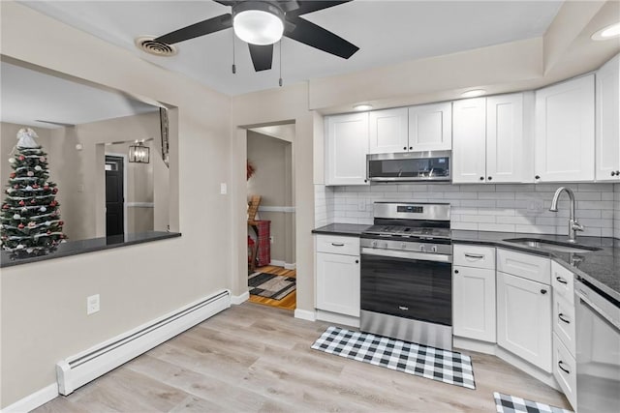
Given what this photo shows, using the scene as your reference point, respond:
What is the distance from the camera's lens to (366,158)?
3.07 metres

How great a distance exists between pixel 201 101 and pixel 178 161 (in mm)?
723

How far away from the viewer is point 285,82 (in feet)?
10.3

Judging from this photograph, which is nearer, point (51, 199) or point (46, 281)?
point (46, 281)

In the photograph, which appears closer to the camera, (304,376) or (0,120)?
(304,376)

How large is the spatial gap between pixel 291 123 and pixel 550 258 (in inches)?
101

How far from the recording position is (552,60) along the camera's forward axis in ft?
6.63

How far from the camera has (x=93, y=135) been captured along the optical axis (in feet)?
15.5

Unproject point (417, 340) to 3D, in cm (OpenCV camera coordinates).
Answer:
(92, 116, 261)

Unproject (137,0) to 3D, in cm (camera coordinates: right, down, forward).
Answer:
(-103, -123, 180)

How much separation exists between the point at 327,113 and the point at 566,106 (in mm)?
1986

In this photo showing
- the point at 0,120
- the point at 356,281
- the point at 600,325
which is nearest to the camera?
the point at 600,325

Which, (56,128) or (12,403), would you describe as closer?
(12,403)

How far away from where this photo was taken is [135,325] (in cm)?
253

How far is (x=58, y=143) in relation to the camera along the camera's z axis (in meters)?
5.12

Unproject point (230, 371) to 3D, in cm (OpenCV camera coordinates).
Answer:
(-59, 123, 224)

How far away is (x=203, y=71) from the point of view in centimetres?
285

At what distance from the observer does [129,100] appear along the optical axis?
11.5 ft

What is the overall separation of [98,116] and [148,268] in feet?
9.99

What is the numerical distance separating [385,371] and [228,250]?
219cm

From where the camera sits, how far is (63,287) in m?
2.04

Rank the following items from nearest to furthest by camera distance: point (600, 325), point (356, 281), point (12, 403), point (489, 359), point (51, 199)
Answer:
point (600, 325), point (12, 403), point (489, 359), point (356, 281), point (51, 199)

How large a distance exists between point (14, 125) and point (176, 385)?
5632 mm
